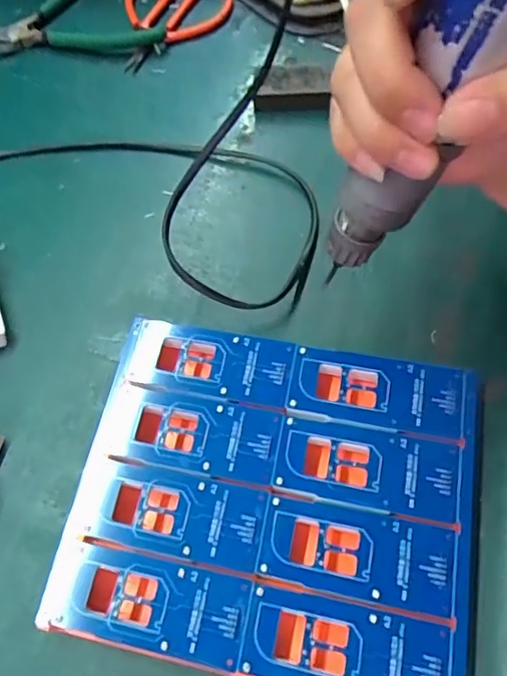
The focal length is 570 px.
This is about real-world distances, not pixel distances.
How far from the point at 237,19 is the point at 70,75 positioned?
14.5cm

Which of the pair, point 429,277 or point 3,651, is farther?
point 429,277

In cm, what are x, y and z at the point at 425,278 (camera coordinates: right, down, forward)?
(10.2, -3.6, 33.9)

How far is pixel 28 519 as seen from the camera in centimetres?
30.2

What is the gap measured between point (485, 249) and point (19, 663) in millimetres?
335

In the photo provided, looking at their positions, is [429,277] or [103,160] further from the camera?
[103,160]

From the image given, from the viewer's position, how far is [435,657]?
24.9 centimetres

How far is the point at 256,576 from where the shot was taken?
265 millimetres

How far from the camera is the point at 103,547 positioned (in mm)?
274

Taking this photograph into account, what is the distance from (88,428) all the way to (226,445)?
0.09m

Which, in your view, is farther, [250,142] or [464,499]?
[250,142]

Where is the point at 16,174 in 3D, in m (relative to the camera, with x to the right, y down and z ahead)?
(-0.172, -0.119, 0.404)

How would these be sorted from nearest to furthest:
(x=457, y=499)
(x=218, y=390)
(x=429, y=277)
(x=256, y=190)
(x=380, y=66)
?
(x=380, y=66), (x=457, y=499), (x=218, y=390), (x=429, y=277), (x=256, y=190)

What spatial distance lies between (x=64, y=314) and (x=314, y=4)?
31.1cm

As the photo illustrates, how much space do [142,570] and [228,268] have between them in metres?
0.18

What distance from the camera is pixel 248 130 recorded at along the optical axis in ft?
1.34

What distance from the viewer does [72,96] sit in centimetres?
43.1

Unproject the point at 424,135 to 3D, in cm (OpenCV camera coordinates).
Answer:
(5.6, -6.7, 18.7)

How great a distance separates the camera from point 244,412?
0.30 m

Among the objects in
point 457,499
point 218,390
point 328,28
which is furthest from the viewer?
point 328,28

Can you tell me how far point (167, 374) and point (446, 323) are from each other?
0.538ft

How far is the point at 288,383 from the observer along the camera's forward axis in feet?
0.99

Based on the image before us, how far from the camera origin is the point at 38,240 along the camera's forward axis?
1.240ft
